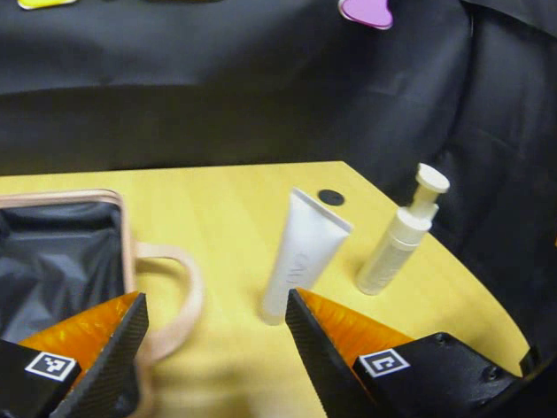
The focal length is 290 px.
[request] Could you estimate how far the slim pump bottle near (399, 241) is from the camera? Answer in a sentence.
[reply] Measured from the camera, the slim pump bottle near (399, 241) is 293 mm away.
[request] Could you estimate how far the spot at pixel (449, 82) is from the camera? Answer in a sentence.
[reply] Measured from the camera, the spot at pixel (449, 82) is 574 mm away.
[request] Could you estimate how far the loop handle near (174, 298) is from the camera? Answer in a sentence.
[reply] Measured from the camera, the loop handle near (174, 298) is 273 mm away.
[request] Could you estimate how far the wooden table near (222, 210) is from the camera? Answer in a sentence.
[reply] Measured from the camera, the wooden table near (222, 210) is 414 mm away.
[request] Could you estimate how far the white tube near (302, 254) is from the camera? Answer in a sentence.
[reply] Measured from the camera, the white tube near (302, 254) is 204 mm away.
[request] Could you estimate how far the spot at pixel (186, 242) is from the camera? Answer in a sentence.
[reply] Measured from the camera, the spot at pixel (186, 242) is 344 mm away.
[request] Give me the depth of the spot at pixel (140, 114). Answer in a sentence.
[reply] The z-distance from the camera to the spot at pixel (140, 114) is 382 mm.
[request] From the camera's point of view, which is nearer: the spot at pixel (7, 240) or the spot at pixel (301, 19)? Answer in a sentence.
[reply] Looking at the spot at pixel (7, 240) and the spot at pixel (301, 19), what sits nearer the lens is the spot at pixel (7, 240).
